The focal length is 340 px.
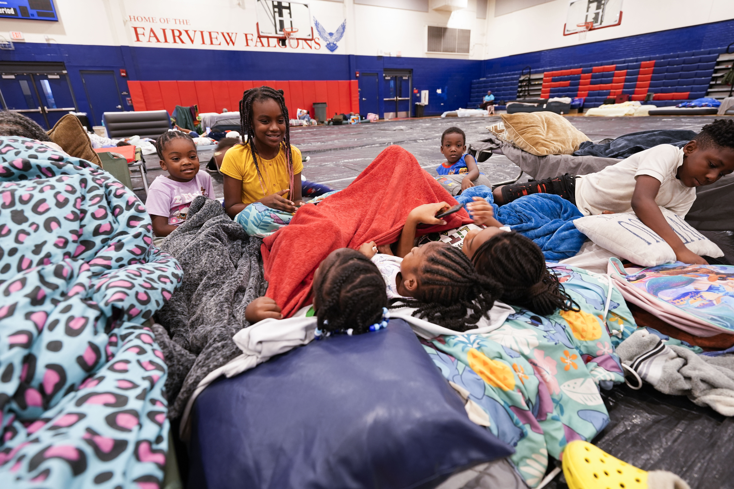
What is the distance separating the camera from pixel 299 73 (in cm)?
1162

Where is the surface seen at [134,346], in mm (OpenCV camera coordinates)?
(-505, 221, 745)

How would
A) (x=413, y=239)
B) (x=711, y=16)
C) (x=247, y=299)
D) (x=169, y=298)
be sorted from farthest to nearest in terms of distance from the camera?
1. (x=711, y=16)
2. (x=413, y=239)
3. (x=247, y=299)
4. (x=169, y=298)

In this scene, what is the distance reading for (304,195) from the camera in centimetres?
266

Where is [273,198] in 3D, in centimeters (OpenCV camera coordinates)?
(-48, -24, 175)

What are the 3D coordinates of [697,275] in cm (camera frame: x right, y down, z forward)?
(132, 12, 137)

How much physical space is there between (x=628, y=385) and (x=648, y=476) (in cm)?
40

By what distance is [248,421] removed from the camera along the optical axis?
0.71 m

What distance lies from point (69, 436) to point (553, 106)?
1300 centimetres

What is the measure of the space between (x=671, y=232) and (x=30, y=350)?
2.27m

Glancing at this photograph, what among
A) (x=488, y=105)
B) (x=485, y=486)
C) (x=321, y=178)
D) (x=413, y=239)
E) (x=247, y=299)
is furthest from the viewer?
(x=488, y=105)

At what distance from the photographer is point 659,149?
1.72 metres

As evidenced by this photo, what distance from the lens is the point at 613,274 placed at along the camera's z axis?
4.70ft

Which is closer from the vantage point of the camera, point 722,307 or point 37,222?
point 37,222

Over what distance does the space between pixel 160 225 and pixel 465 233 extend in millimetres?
1734

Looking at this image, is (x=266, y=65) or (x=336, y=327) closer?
(x=336, y=327)

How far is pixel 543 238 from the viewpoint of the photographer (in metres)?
1.90

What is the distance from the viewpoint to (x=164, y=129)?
6.33m

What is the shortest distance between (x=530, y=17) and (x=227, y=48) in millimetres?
11276

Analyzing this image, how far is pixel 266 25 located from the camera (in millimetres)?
10734

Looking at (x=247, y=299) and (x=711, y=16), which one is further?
(x=711, y=16)

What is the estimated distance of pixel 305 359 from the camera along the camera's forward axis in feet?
2.68

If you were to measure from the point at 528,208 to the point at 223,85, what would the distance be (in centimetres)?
1111
